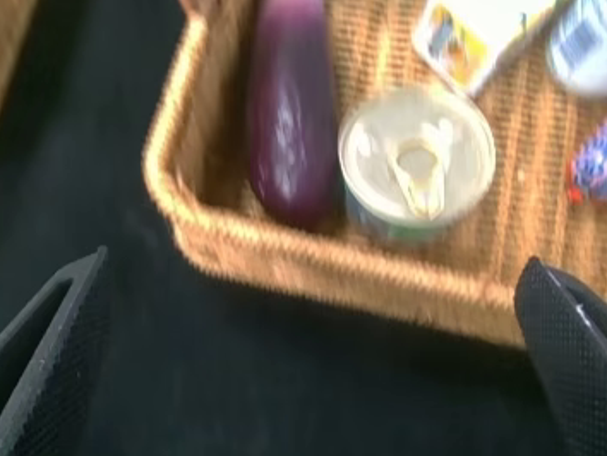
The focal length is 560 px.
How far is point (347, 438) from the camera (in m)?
0.257
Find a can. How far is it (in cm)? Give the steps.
Position in the image: (417, 139)
Edges: (343, 175), (494, 152)
Apparent size = √((494 - 343)² + (175 - 152)²) = 153 px
Actual size ≈ 6.5 cm
Depth = focal length × actual size / apparent size = 560 × 6.5 / 153 = 23.8 cm
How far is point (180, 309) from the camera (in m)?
0.269
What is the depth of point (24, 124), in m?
0.288
